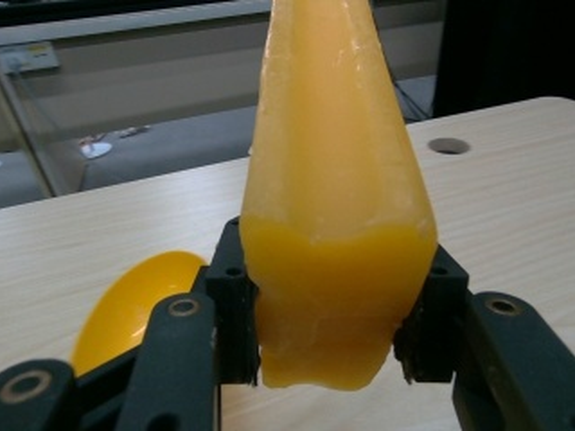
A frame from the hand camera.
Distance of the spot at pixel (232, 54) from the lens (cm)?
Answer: 121.0 centimeters
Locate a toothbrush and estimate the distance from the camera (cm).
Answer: toothbrush not found
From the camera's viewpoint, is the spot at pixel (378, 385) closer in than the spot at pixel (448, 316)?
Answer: no
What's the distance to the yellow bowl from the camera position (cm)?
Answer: 27.1 centimeters
